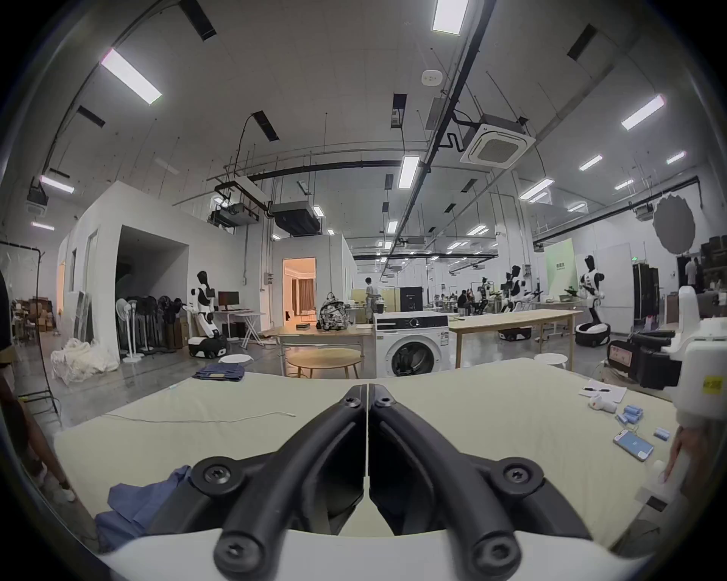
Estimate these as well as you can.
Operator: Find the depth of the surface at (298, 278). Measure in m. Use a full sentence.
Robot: Measured from the camera, the surface at (298, 278) is 6.89 meters away.
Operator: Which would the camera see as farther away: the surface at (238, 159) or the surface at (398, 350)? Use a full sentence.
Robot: In terms of distance to the camera, between the surface at (238, 159) and the surface at (398, 350) the larger belongs to the surface at (238, 159).
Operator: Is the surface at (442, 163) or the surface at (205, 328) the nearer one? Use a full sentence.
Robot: Between the surface at (442, 163) and the surface at (205, 328), the one more in the foreground is the surface at (205, 328).
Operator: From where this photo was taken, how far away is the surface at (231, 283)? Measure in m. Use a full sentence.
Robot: From where the picture was taken, the surface at (231, 283) is about 5.49 meters away.
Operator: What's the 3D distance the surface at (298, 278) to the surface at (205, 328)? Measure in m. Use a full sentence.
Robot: The real-world distance between the surface at (298, 278) and the surface at (205, 328) is approximately 3.98 meters.
